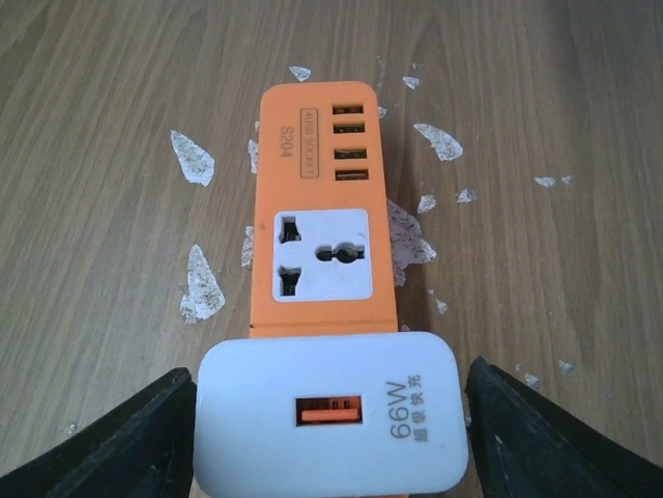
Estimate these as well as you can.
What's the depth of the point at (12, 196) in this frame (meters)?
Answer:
~0.187 meters
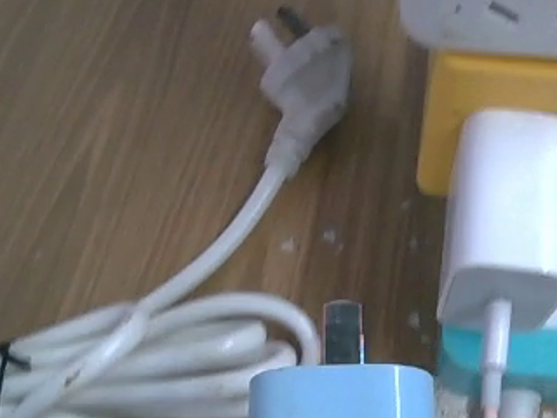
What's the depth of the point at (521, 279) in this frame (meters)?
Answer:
~0.146 meters
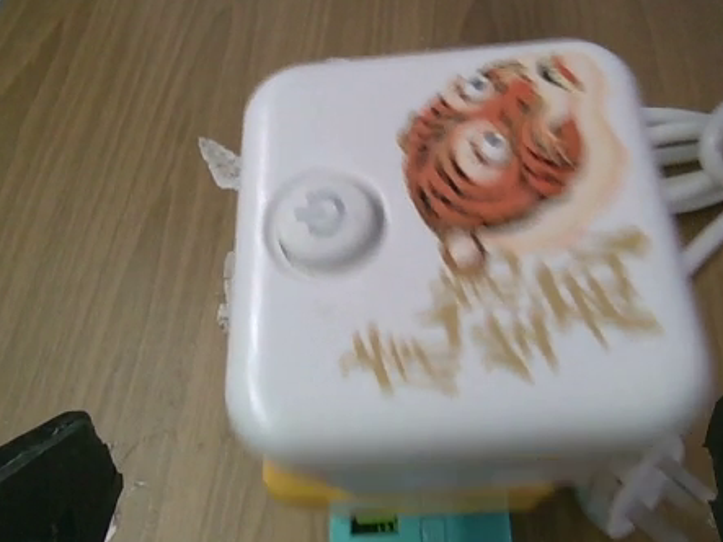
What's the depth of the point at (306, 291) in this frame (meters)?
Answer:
~0.077 meters
